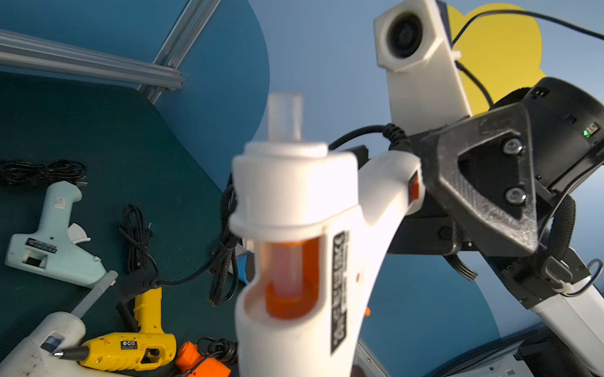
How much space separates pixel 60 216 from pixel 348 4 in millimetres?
576

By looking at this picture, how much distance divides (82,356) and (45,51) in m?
0.421

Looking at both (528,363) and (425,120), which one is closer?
(425,120)

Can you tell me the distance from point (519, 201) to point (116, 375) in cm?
38.7

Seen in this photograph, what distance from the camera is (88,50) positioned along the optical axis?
50.9 centimetres

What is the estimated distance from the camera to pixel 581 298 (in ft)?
0.813

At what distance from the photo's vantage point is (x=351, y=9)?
0.576 m

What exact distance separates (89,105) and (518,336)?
1004mm

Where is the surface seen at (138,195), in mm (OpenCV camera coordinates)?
(-277, 13, 488)

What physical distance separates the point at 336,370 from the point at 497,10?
657 millimetres

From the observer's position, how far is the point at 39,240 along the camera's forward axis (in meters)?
0.319

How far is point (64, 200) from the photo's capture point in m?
0.355

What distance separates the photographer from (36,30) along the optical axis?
44.4cm

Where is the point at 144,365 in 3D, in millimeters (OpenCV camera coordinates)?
(-181, 191, 318)

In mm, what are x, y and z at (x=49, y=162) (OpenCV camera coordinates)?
(-353, -34, 406)

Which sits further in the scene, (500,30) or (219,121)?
(219,121)

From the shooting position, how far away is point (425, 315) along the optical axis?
0.682m

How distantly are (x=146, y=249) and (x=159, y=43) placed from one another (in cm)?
42.7

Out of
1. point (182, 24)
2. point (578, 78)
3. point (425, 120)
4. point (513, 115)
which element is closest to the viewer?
point (513, 115)

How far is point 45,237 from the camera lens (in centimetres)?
32.5

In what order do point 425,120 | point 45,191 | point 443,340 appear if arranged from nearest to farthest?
point 425,120
point 45,191
point 443,340

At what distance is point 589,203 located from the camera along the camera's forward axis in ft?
1.799

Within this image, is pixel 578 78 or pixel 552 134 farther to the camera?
pixel 578 78
